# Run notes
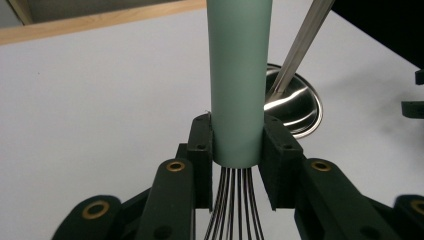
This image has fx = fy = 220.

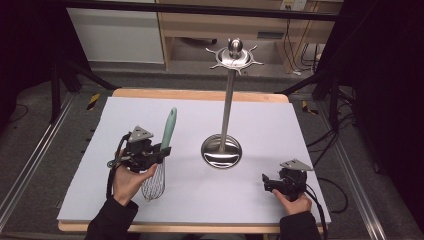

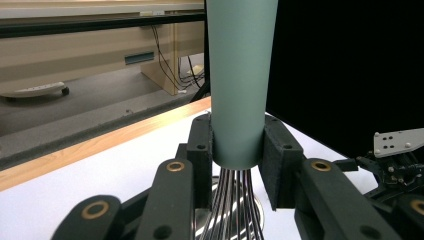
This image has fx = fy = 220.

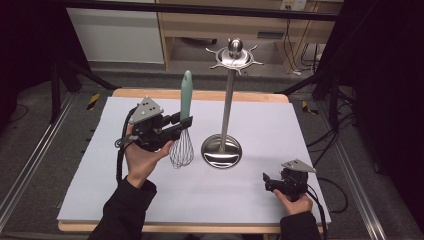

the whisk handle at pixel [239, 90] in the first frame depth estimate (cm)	8.3
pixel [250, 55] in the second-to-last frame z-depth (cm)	7.6
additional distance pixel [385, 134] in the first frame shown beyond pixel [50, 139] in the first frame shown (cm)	6.4
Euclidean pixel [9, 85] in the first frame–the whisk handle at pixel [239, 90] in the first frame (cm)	34.2
